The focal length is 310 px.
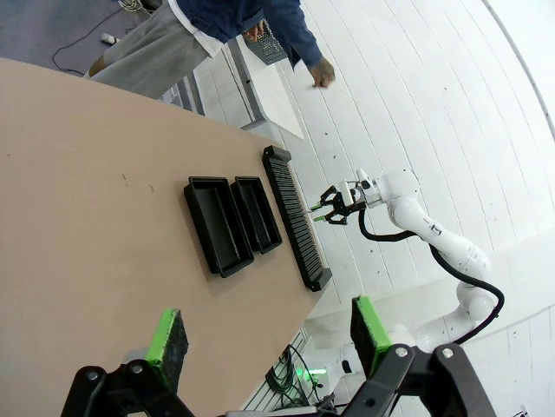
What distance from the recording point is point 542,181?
5.161 ft

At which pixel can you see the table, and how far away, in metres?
(270, 343), 0.645 metres

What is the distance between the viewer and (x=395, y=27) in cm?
189.1

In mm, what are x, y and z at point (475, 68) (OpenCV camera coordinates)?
(1383, -1003, 1710)

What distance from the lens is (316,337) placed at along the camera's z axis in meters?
2.22

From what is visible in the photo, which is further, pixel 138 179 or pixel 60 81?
pixel 138 179

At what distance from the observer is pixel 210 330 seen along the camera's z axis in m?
0.49

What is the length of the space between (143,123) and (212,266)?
0.932 ft

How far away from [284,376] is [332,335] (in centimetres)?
137.1

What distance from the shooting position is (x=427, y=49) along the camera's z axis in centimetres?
183.0

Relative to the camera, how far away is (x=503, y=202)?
168.6cm

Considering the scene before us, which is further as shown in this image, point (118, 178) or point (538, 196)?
point (538, 196)

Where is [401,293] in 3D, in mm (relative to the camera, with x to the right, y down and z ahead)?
(849, 547, 1970)

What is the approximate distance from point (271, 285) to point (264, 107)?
0.79 metres

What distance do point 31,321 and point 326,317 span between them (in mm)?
2136

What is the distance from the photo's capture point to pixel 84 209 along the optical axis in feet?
1.14

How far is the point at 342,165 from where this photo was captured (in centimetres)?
211.0

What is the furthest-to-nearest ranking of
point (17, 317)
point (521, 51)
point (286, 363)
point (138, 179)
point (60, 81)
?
point (521, 51)
point (286, 363)
point (138, 179)
point (60, 81)
point (17, 317)
